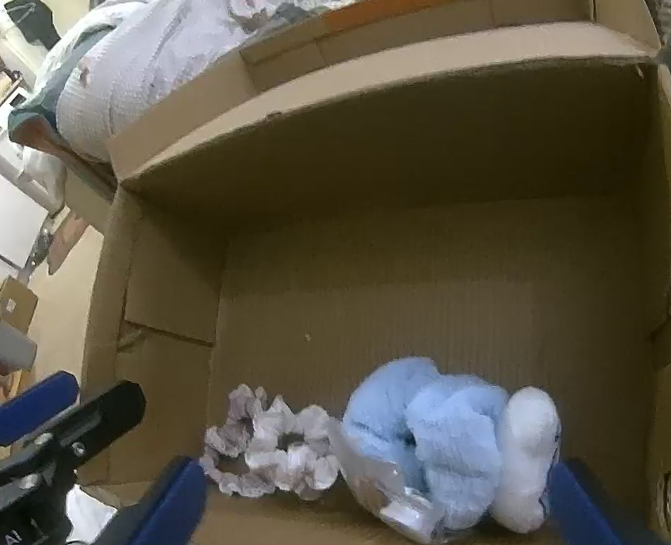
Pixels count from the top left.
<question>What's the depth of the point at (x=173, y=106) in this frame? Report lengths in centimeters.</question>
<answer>29.0 cm</answer>
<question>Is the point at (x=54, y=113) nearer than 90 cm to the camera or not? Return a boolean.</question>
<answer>true</answer>
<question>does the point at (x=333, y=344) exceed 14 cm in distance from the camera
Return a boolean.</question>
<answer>true</answer>
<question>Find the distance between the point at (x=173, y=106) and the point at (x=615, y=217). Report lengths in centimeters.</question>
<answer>29.4 cm</answer>
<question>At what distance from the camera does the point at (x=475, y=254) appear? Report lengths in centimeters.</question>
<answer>22.6 cm</answer>
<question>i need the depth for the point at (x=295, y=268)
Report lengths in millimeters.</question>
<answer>285 mm</answer>
